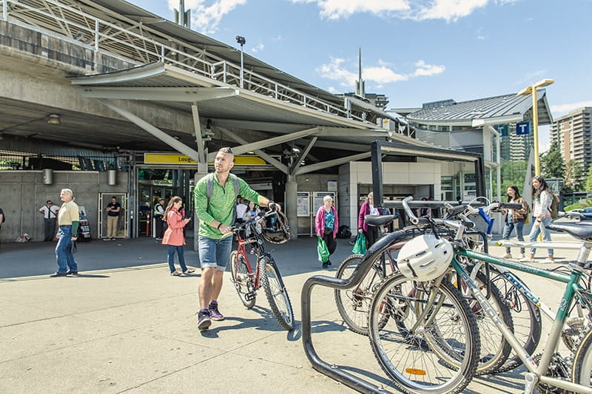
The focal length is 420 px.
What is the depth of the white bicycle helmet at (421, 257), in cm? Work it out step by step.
Edges: (396, 257), (453, 257)
Real size ≈ 33.8 cm
Size in pixels = 453 − 396 = 57 px
Depth = focal length × real size / size in pixels = 420 × 33.8 / 57 = 249.1 cm
